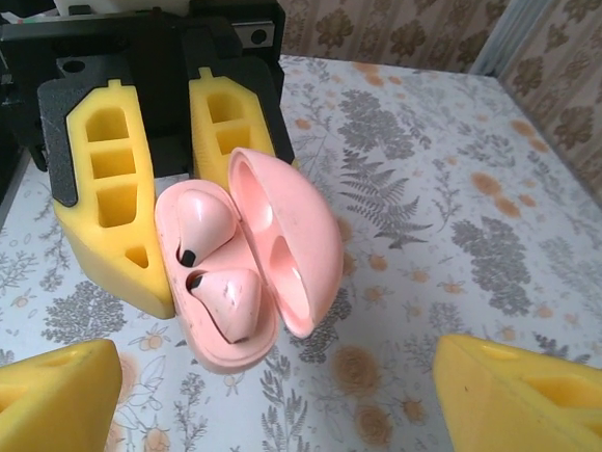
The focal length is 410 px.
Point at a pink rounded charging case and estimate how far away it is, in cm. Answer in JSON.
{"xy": [286, 239], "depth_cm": 8.5}
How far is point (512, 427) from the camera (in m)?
0.066
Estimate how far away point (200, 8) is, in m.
0.152
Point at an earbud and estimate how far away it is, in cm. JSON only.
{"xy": [229, 293], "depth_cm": 8.6}
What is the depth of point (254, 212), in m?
0.099
